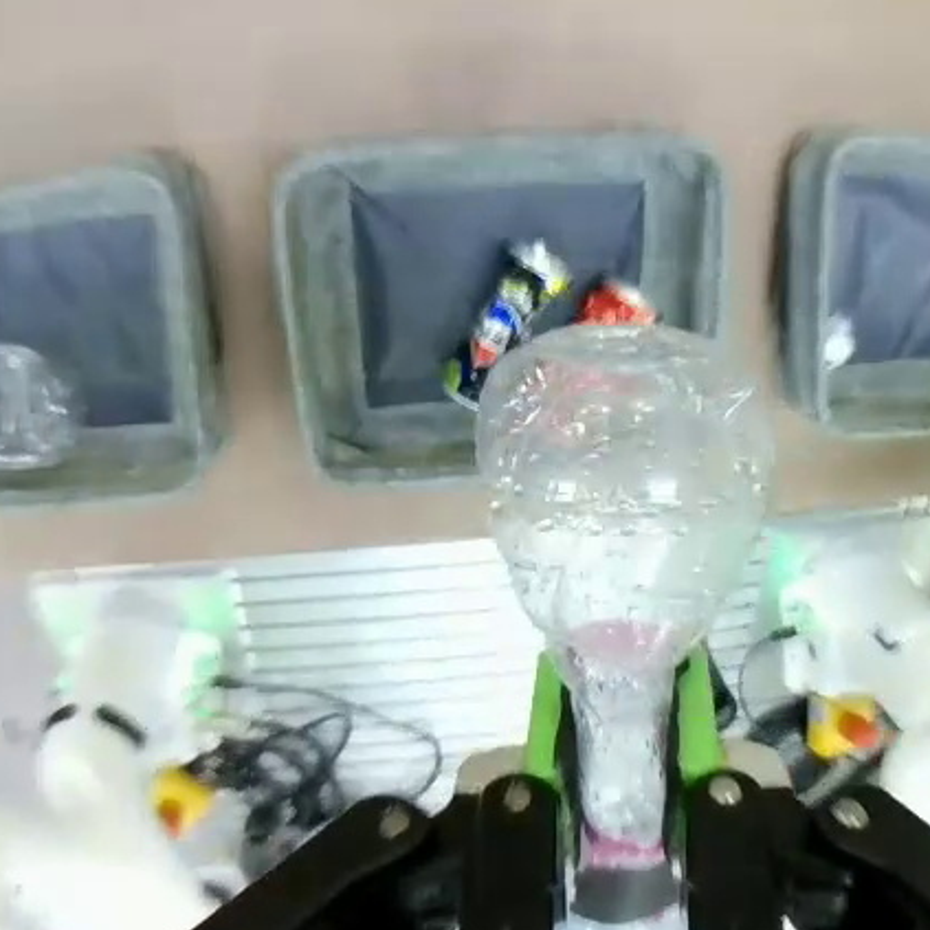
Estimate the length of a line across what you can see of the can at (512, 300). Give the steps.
True span ≈ 11.8 cm
Opposite edges: (446, 388), (550, 251)
Apparent span = √((550 - 446)² + (388 - 251)²) = 172 px
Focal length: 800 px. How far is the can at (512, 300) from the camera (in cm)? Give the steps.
Distance = focal length · true span / apparent span = 800 · 11.8 / 172 = 54.9 cm
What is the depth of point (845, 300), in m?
0.608
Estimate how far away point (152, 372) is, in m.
0.532
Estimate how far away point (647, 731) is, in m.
0.125
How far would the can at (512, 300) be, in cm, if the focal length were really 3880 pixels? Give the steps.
Distance = focal length · true span / apparent span = 3880 · 11.8 / 172 = 266.2 cm
